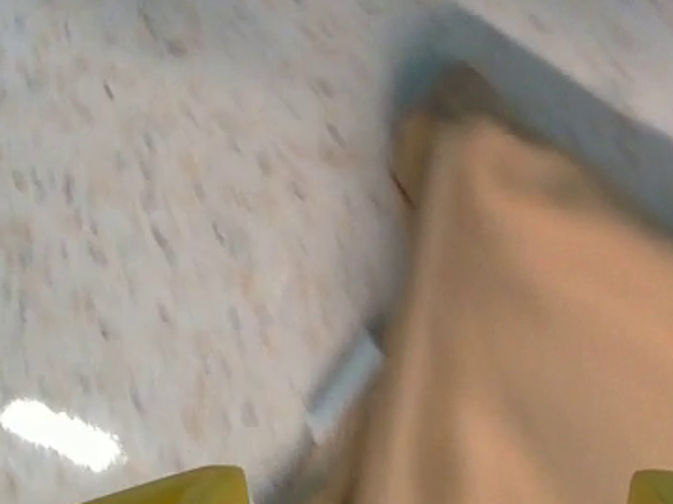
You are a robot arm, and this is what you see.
By my estimate, the small white label at (343, 390) is 0.167 m from the camera.
The tan cloth at (615, 390) has a depth from the camera of 0.167 m.
From the viewpoint of this photo, point (222, 454) is 0.171 m away.
